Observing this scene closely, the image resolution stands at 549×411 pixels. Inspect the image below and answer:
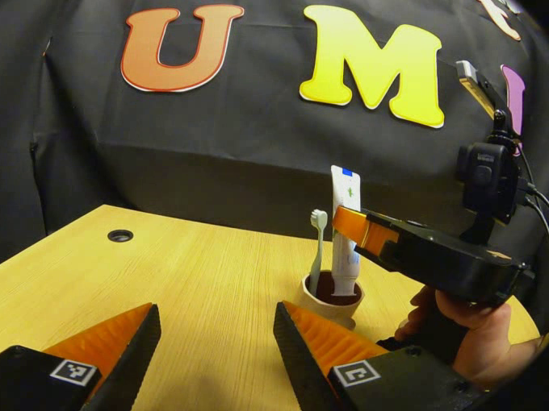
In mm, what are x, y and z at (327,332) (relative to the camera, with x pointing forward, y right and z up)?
(115, 30, -72)

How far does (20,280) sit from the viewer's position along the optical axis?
214 millimetres

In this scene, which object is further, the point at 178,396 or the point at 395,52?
the point at 395,52

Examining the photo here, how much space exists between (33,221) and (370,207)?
2.819ft

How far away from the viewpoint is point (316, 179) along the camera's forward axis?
0.51 m

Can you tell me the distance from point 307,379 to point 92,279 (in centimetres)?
33.5

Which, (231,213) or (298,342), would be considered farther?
(231,213)

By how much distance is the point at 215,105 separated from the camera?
46.9 centimetres

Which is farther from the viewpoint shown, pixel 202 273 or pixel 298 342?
pixel 202 273

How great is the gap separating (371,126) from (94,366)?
22.10 inches

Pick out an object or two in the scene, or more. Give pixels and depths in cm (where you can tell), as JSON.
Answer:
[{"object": "desk", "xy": [195, 271], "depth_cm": 37.1}, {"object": "toothpaste", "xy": [345, 191]}, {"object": "cup", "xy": [329, 300]}, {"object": "toothbrush", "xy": [318, 246]}]

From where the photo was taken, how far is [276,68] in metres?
0.46

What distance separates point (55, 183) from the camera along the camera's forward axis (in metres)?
0.49

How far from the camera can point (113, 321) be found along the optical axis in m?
0.10

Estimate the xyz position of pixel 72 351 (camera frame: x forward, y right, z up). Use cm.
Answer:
(6.8, -8.3, -7.4)

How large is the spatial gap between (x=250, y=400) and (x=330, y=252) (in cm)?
37.4

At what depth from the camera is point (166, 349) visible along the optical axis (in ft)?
0.71

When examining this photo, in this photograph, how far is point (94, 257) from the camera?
1.084ft
